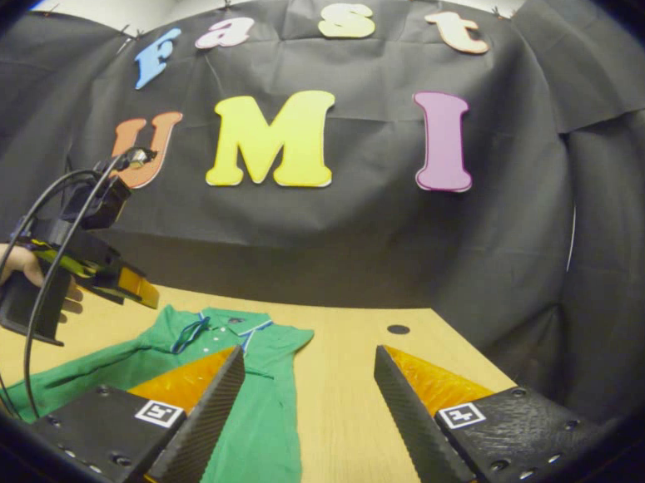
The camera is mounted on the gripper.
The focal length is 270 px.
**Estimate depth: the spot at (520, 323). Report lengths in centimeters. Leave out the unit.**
58

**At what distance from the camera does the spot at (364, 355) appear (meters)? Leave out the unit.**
0.46

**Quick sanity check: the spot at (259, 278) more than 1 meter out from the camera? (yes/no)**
no

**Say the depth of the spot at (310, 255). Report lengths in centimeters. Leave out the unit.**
68

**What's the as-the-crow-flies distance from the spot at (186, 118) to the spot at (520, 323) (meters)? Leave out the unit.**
1.25

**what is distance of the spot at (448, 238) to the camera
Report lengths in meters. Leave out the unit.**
0.65

